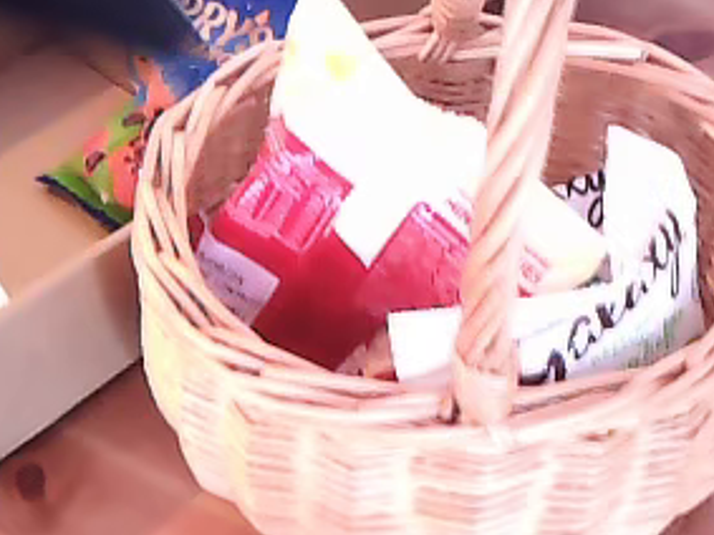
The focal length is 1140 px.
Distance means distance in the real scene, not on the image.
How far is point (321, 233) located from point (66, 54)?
286 mm

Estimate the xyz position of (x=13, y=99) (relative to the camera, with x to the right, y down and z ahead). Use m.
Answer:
(-0.167, -0.081, 0.582)

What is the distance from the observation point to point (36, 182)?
1.781 feet

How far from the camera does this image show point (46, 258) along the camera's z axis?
1.677 feet

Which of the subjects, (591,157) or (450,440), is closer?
(450,440)

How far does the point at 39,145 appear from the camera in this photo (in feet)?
1.838

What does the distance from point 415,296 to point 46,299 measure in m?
0.131

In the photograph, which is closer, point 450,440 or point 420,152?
point 450,440

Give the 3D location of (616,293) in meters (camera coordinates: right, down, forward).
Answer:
(0.075, 0.007, 0.327)

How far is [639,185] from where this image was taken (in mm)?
340

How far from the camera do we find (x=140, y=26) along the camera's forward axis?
0.309 meters

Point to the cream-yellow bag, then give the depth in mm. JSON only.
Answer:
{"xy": [359, 180], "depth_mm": 356}

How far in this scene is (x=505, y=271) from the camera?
272 millimetres

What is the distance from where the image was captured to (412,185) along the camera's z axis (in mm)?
350

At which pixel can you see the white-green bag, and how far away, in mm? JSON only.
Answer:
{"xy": [609, 291], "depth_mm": 328}

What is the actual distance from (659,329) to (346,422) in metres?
0.101

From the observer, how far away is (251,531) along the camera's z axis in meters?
0.423

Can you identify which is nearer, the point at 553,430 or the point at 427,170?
the point at 553,430
